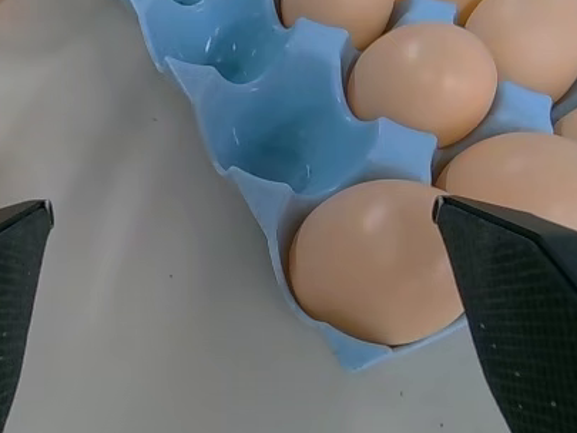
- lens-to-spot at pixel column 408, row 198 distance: 0.133 meters
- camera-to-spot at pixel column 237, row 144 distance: 0.173 meters
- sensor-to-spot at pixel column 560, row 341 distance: 0.074 meters
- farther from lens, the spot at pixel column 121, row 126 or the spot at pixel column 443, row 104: the spot at pixel column 121, row 126
